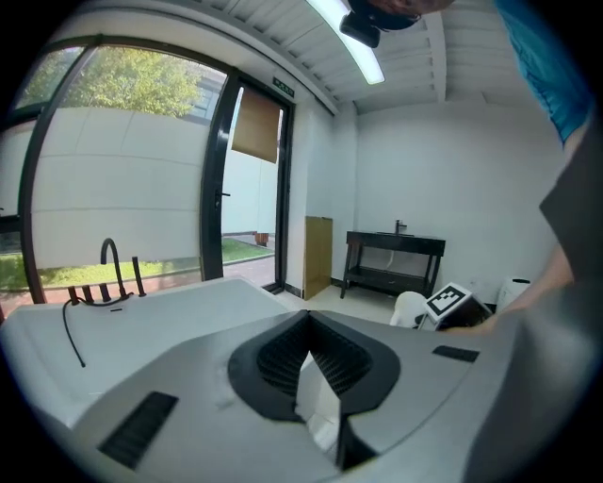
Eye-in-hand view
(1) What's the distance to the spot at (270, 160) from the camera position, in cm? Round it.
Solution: About 160cm.
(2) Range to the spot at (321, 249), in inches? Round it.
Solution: About 76in.
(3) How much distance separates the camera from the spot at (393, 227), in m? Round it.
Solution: About 1.79m.
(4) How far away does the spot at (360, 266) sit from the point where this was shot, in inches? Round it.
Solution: About 80in.
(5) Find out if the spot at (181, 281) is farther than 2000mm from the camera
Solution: No.
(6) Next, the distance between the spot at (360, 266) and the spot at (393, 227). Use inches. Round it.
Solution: About 29in.
